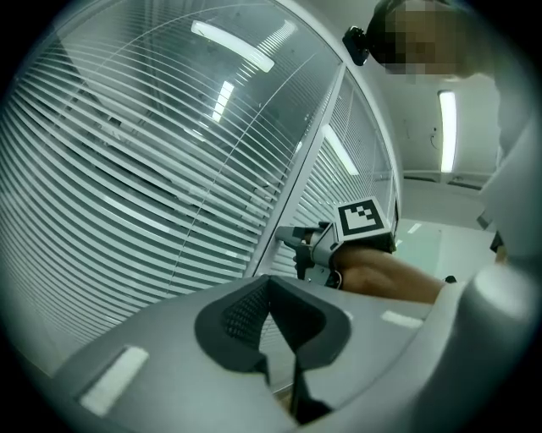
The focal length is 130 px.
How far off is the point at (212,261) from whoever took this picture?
Roughly 24.8 cm from the viewpoint.

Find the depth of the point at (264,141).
The depth is 28.5 cm.

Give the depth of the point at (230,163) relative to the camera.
Estimated at 25.1 cm.

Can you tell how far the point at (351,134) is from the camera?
Close to 51.9 cm.

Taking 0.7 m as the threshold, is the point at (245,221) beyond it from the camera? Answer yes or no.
no

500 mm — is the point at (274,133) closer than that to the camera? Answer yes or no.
yes

